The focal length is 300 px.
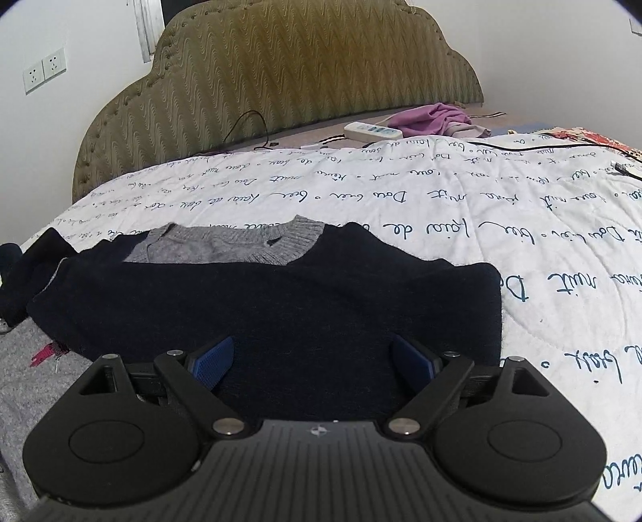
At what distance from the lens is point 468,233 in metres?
0.210

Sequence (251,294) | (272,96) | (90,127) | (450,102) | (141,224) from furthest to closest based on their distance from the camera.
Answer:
(450,102) > (272,96) > (90,127) > (141,224) > (251,294)

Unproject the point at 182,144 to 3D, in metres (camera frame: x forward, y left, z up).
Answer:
(0.844, 0.429, 0.400)

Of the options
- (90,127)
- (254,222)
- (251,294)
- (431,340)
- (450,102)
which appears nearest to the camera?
(431,340)

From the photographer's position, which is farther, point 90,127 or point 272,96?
point 272,96

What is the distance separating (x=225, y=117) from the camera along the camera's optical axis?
873 millimetres

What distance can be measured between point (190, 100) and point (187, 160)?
1.350 ft

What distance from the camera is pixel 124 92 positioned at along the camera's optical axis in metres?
0.674

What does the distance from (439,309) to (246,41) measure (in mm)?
1047

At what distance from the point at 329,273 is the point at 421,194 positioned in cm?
15.1

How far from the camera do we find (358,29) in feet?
3.031

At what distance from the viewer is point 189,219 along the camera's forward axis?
32.0 cm

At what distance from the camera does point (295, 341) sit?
14.9 cm

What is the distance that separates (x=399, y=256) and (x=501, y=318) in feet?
0.272

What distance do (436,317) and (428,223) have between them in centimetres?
11.2

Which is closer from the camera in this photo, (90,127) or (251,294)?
(251,294)

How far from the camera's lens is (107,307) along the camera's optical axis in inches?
7.22

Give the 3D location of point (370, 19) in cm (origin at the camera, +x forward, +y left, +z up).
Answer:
(92.3, -23.4, 104.8)

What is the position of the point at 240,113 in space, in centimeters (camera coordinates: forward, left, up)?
(89.3, 25.0, 52.1)

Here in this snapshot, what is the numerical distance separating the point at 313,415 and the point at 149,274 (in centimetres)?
16.9

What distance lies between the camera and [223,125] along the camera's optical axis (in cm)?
88.3

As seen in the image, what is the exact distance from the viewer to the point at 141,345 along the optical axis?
140mm
